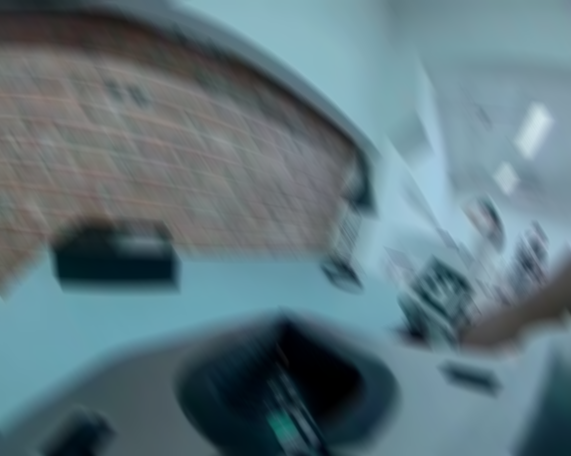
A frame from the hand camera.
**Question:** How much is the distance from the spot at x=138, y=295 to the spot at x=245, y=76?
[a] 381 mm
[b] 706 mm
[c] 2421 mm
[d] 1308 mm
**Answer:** b

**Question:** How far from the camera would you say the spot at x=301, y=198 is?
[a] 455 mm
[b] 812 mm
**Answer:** b

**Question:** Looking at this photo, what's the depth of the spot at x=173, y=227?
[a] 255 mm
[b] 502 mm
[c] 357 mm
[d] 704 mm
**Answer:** b

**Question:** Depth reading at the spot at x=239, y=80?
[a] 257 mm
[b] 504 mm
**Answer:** b

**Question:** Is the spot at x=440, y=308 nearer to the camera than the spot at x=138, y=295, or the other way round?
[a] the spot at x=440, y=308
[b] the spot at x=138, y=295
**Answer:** a

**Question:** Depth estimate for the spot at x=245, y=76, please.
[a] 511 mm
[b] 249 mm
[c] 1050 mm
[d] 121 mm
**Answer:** a

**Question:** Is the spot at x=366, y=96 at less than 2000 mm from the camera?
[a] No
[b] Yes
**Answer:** b

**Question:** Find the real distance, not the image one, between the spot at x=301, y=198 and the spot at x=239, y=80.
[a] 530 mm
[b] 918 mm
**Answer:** a

